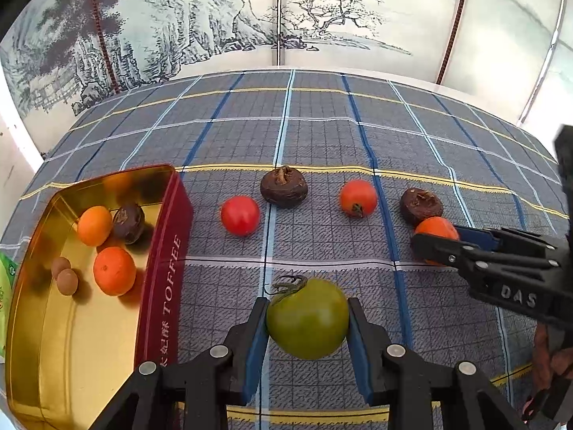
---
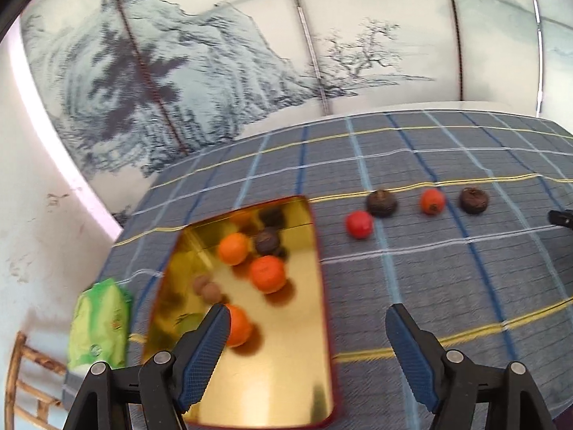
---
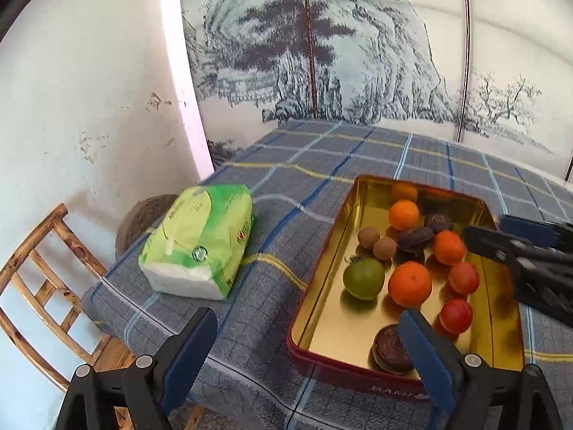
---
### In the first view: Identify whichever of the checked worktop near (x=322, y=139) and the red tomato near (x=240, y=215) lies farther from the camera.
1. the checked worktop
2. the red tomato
1

